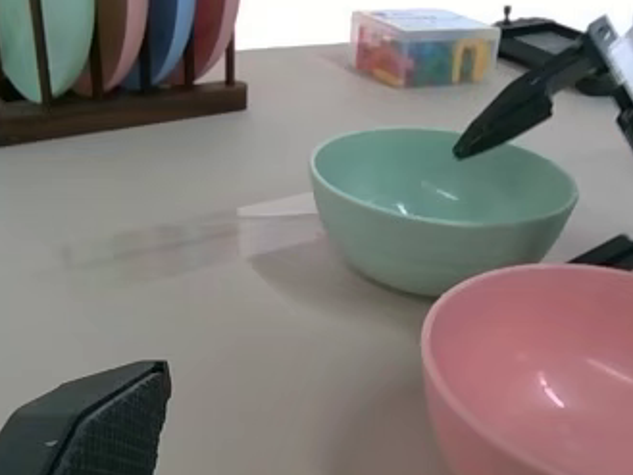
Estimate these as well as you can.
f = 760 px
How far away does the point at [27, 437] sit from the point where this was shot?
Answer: roughly 7.4 cm
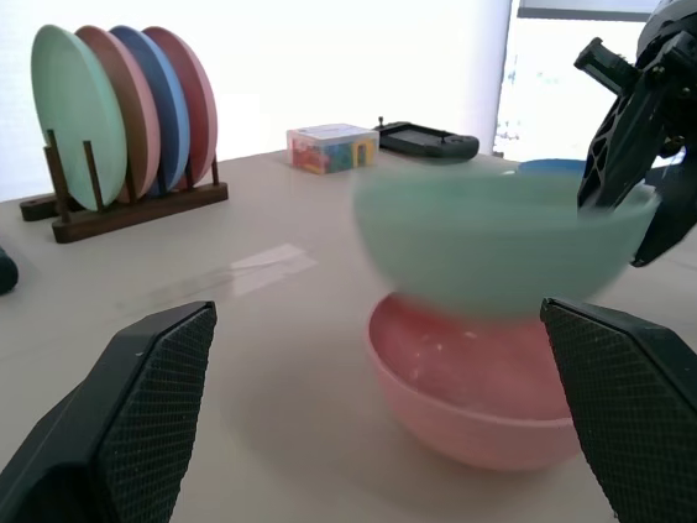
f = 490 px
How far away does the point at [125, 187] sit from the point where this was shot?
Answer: roughly 55.3 cm
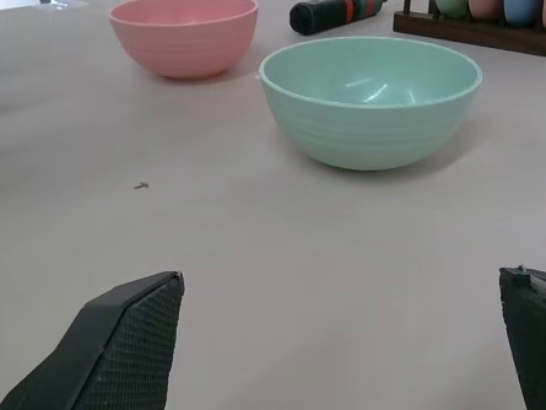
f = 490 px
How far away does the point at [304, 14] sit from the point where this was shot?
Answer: roughly 56.1 cm
